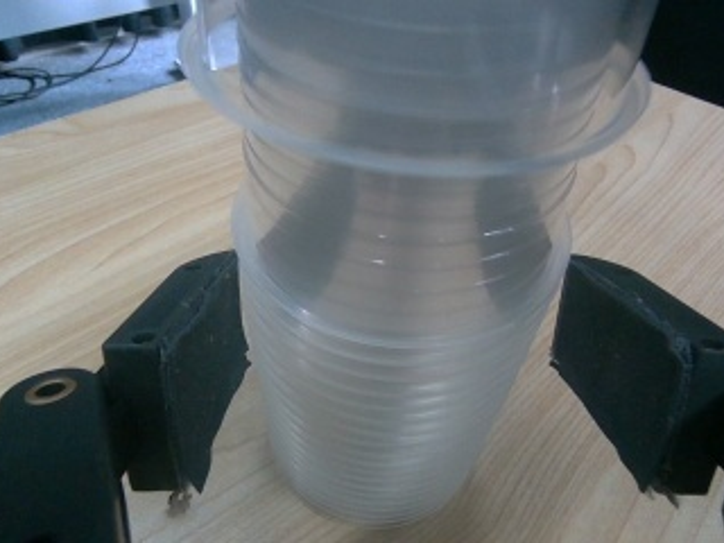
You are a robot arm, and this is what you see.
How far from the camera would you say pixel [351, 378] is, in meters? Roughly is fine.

Roughly 0.08 m from the viewpoint.

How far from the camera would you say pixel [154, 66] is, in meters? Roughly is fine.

Roughly 1.69 m from the viewpoint.

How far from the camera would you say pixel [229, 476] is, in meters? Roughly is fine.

Roughly 0.16 m from the viewpoint.

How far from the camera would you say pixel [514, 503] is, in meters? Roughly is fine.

Roughly 0.15 m from the viewpoint.

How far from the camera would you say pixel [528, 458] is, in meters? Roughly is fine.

Roughly 0.16 m from the viewpoint.

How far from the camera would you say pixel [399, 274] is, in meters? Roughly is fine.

Roughly 0.07 m from the viewpoint.

